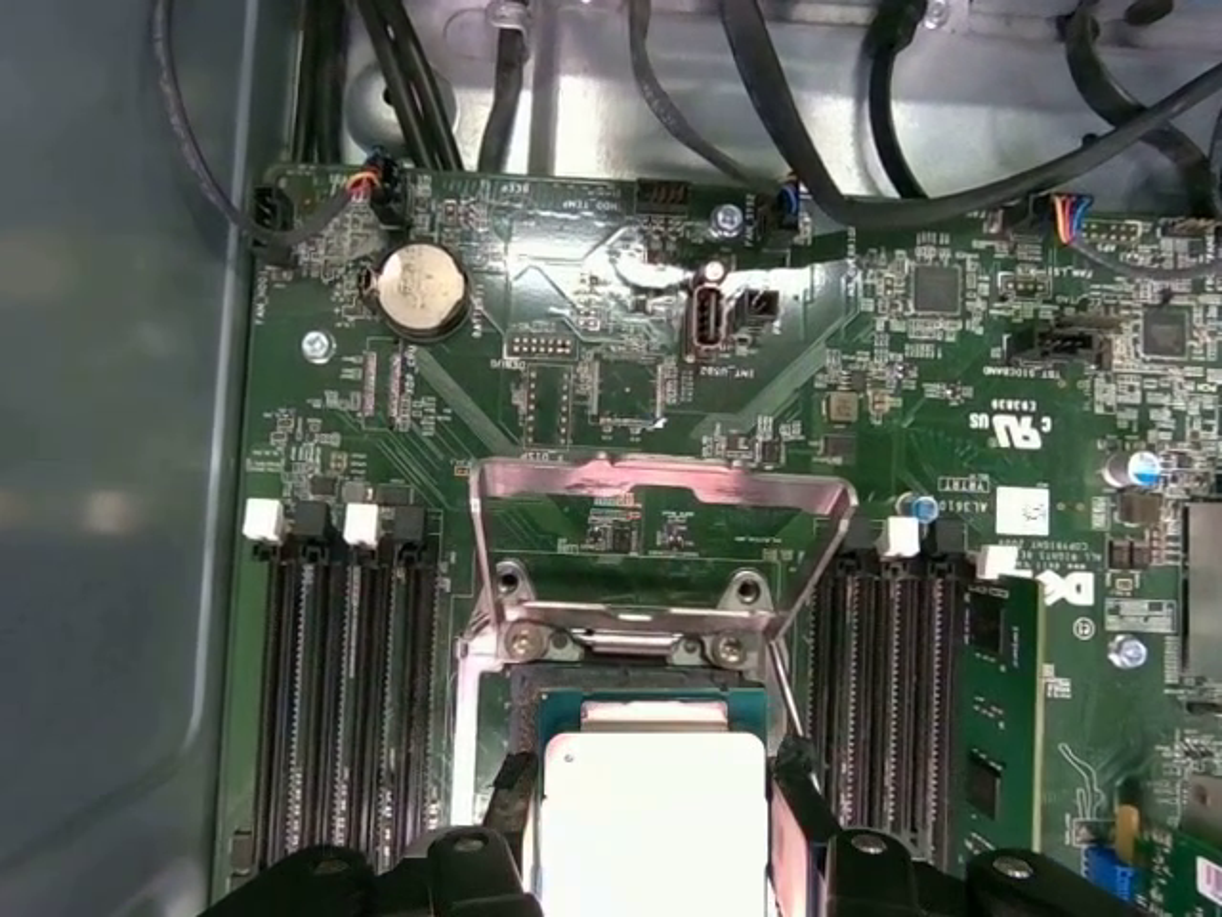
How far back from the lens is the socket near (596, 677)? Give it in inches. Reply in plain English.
Looking through the camera, the socket near (596, 677) is about 6.4 in away.
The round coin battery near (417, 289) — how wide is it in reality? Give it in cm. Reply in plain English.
To grasp the round coin battery near (417, 289), the gripper must open about 2.1 cm.
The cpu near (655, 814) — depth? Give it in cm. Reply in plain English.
From the viewpoint of this photo, the cpu near (655, 814) is 14.4 cm away.
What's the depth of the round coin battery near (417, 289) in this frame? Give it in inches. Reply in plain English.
The round coin battery near (417, 289) appears at a camera distance of 6.8 in.
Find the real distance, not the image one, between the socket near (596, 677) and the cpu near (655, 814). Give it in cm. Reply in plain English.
The straight-line distance between the socket near (596, 677) and the cpu near (655, 814) is 3.1 cm.
